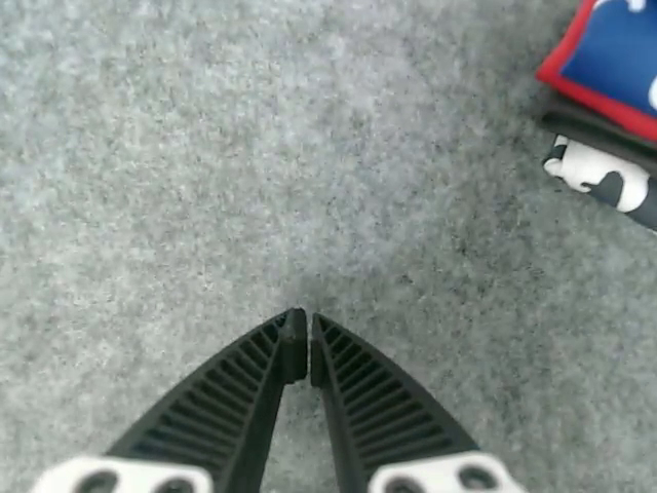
- the spot at [554, 421] depth value: 5 inches
- the spot at [471, 122] depth value: 5 inches
- the spot at [301, 61]–the spot at [471, 122] distance: 2 inches
- depth reading for the spot at [35, 377]: 5 inches
- the spot at [301, 61] depth: 5 inches
- depth of the spot at [179, 116]: 5 inches
- depth reading for the spot at [532, 201]: 5 inches
- the spot at [424, 410] depth: 3 inches
